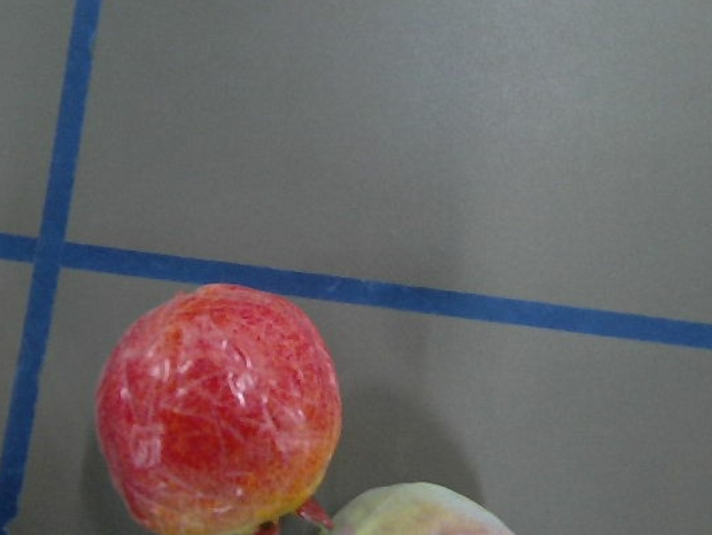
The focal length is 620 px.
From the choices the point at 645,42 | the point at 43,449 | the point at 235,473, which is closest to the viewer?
the point at 235,473

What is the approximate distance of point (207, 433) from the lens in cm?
16.5

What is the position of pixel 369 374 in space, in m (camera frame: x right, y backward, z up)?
(0.005, -0.239, -0.041)

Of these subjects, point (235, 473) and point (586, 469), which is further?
point (586, 469)

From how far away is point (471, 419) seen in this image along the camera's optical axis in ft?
0.790

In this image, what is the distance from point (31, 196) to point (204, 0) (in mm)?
103

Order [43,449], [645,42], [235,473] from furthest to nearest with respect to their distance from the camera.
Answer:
[645,42]
[43,449]
[235,473]

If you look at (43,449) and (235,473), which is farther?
(43,449)

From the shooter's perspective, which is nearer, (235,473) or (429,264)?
(235,473)

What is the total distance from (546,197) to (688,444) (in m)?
0.111

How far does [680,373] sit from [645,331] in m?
0.021

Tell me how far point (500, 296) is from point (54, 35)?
0.205 m

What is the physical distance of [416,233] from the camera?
0.802ft

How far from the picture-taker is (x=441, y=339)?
242 millimetres

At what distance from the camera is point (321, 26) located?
0.248 meters

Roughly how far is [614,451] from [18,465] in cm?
22.8

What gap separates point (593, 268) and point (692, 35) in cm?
10.6

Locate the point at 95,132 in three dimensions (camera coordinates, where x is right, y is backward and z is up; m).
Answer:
(-0.102, -0.240, 0.053)

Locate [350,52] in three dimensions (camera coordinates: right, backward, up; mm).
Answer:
(-2, -248, 86)

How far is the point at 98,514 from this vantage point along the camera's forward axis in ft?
0.755

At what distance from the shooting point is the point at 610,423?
0.244m

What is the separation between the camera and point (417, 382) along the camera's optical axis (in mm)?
241

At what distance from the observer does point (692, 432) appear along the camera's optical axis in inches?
9.67
